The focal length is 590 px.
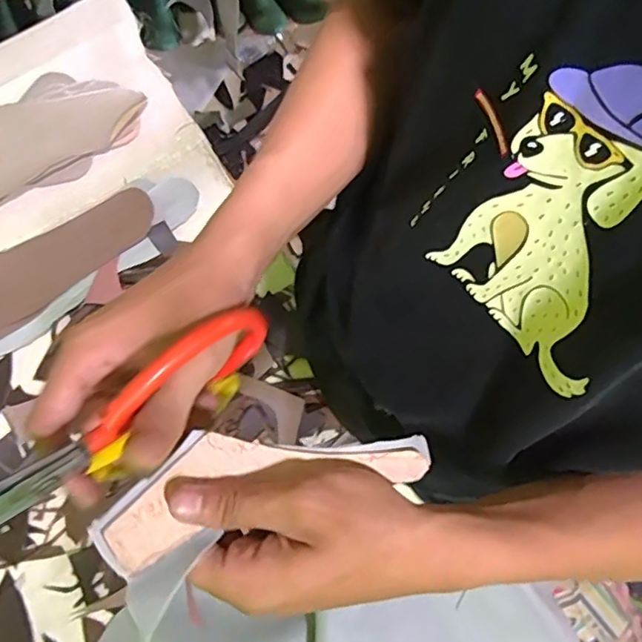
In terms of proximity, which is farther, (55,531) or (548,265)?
(55,531)

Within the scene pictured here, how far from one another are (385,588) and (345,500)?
0.045 meters

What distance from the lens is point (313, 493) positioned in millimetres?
263

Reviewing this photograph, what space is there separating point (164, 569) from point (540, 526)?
0.179 m

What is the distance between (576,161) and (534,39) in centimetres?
4.7

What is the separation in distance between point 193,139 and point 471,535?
59.0 centimetres

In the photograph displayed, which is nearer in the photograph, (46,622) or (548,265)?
(548,265)

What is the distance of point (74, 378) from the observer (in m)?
0.280

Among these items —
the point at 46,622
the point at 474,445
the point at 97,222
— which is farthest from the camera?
the point at 97,222

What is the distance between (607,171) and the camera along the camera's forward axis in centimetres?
21.9

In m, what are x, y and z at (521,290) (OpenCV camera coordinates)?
(0.098, -0.015, 0.287)

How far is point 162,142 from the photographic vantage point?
0.715 meters

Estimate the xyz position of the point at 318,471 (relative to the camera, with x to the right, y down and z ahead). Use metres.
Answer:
(-0.001, 0.071, 0.276)

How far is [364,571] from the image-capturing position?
0.849 feet

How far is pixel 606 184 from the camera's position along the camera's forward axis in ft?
0.728

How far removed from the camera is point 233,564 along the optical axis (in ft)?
0.855

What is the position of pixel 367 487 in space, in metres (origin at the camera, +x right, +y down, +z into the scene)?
(0.021, 0.077, 0.269)

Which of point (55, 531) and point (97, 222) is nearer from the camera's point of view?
point (55, 531)

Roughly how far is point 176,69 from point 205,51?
85mm

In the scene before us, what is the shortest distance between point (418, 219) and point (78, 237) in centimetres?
49.5

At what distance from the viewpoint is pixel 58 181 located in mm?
696

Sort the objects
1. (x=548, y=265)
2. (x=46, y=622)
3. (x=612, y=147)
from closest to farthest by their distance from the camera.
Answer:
(x=612, y=147) < (x=548, y=265) < (x=46, y=622)

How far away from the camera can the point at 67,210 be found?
691 millimetres
